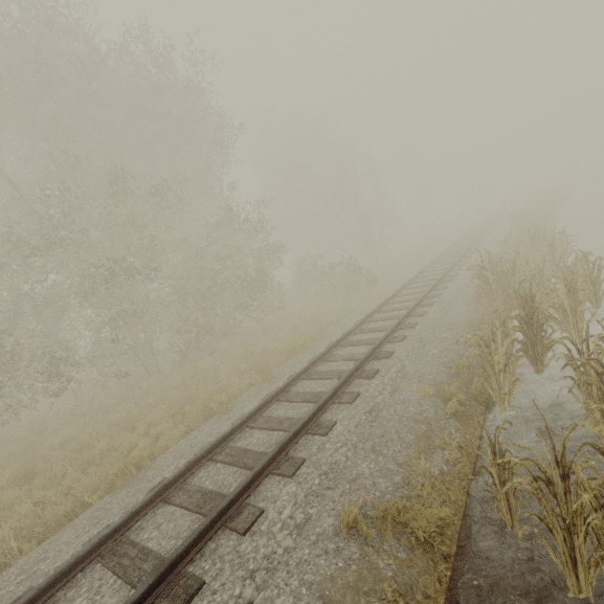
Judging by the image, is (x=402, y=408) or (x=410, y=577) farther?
(x=402, y=408)

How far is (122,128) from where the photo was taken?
16.5 meters

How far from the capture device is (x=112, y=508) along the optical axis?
6011 mm

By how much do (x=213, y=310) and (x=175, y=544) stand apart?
13089 mm

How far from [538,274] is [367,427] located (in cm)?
790

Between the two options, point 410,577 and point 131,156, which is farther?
point 131,156

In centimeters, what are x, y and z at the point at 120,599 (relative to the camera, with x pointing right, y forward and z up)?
(-206, 390, -340)

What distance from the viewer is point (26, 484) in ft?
29.5

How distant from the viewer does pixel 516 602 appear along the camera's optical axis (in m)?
3.24

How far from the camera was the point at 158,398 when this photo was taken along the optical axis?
39.4ft

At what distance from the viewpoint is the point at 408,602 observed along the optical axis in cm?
334

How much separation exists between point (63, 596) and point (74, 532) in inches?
66.7

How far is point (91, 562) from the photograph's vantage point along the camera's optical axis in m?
4.64

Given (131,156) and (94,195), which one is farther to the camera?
(131,156)

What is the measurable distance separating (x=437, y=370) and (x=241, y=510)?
463cm

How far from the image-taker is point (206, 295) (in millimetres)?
17361

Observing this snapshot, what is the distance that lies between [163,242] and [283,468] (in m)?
13.2

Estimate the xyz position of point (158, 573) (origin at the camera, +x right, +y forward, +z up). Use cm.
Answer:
(-159, 379, -302)

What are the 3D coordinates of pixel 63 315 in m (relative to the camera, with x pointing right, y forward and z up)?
(-10.23, 14.70, -0.59)

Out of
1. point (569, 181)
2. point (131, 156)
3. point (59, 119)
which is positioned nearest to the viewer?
point (59, 119)

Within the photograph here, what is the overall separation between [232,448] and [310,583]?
3.06 metres

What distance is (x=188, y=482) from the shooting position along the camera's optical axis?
5.74 metres

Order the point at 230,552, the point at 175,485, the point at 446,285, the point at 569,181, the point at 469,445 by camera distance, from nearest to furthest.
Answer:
the point at 230,552, the point at 469,445, the point at 175,485, the point at 446,285, the point at 569,181
